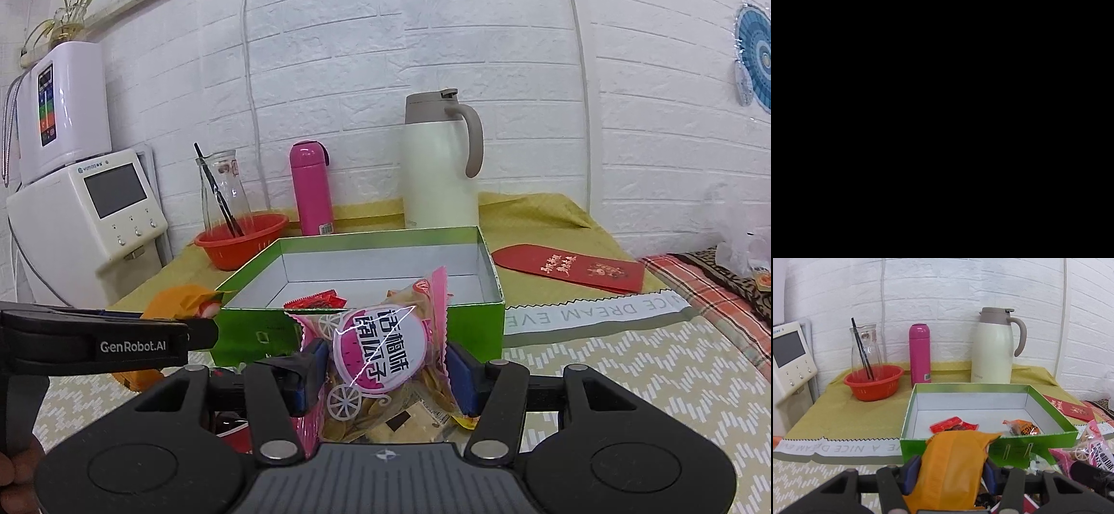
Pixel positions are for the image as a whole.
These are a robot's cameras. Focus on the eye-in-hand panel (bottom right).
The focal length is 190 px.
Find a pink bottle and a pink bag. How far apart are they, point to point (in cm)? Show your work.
Pink bottle: pixel (920, 353), depth ≈ 53.4 cm
Pink bag: pixel (1093, 449), depth ≈ 14.0 cm
Gap in the image plane ≈ 31.3 cm
Depth gap = 53.4 - 14.0 = 39.4 cm
Total distance = √(gap in the image plane² + depth gap²) = √(31.3² + 39.4²) = 50.3 cm
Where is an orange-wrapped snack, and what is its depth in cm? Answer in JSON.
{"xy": [1023, 428], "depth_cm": 32.1}
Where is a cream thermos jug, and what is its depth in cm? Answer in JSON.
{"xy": [995, 348], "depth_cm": 52.5}
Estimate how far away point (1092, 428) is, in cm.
17.1
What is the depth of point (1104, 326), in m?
0.627
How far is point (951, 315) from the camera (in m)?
0.571
